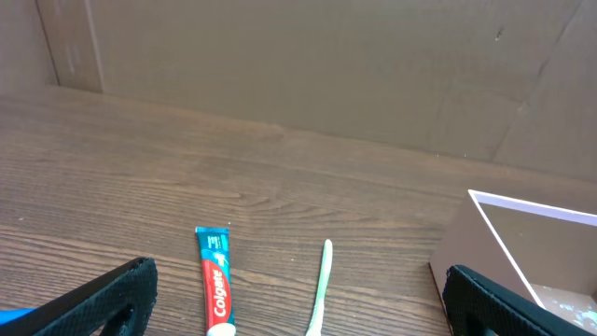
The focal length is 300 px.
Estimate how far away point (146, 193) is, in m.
0.37
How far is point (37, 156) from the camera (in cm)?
39.9
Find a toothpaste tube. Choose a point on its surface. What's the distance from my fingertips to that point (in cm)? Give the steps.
Where the fingertips would meet: at (296, 276), depth: about 9.5 cm
Toothpaste tube: at (212, 236), depth: about 31.5 cm
Ahead = object depth - fingertip depth = 31.5 - 9.5 = 22.0 cm
Right of the fingertips: about -9.0 cm
Down from the fingertips: about 3.7 cm
Distance = sqrt(ahead^2 + right^2 + down^2) = sqrt(22.0^2 + (-9.0)^2 + 3.7^2) = 24.1 cm
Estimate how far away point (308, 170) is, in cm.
48.0
